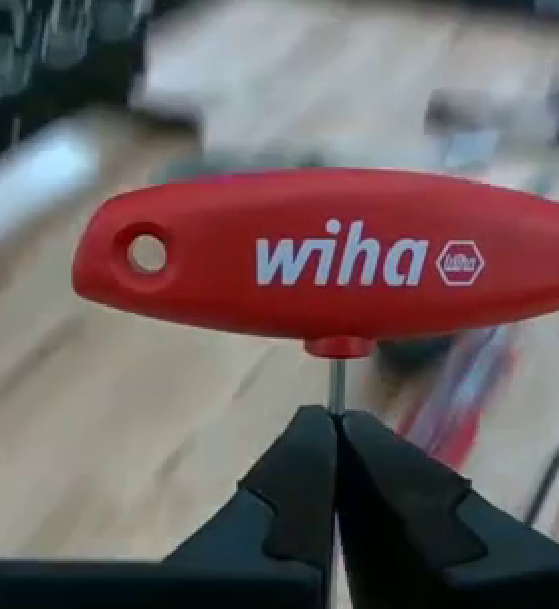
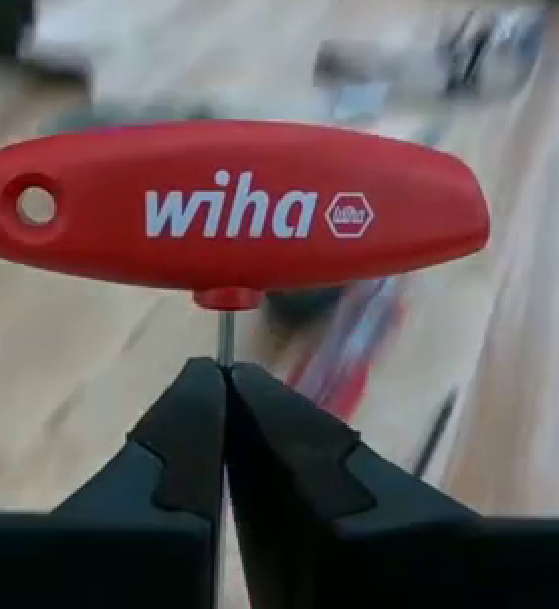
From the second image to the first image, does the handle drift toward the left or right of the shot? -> right
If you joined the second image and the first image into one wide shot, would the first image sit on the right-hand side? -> no
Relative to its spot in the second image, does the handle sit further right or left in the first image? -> right
